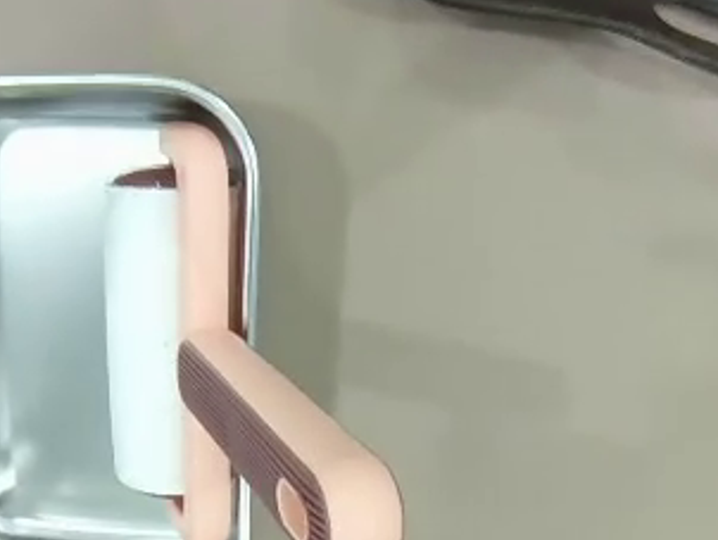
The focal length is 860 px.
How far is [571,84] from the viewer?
29.5 cm

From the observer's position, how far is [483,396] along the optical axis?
316 mm

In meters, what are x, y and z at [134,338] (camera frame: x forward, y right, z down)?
(0.260, -0.069, 0.020)

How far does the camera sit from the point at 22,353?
0.31 metres

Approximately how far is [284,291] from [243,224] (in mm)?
62

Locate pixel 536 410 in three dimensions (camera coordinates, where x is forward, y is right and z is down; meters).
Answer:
(0.318, 0.067, 0.052)

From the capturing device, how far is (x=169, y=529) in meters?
0.32

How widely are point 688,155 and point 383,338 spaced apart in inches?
5.15

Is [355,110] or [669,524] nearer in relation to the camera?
[355,110]

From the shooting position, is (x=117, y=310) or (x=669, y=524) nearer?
(x=117, y=310)

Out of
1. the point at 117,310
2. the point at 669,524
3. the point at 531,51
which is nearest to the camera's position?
the point at 117,310

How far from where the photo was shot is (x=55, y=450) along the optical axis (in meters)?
0.32

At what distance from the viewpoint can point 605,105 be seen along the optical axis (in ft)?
0.97

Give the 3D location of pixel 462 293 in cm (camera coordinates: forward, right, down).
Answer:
(30.9, 3.7, 0.8)

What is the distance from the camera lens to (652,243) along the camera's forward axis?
1.006 ft

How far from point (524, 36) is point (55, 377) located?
0.21 m

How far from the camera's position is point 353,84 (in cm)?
29.4

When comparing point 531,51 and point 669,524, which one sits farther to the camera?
point 669,524

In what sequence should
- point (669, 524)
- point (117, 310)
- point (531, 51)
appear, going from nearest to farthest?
point (117, 310)
point (531, 51)
point (669, 524)

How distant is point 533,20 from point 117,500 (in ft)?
0.77

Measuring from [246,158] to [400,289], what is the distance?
8.9cm

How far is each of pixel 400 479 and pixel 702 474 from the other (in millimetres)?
124

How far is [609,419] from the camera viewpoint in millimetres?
319
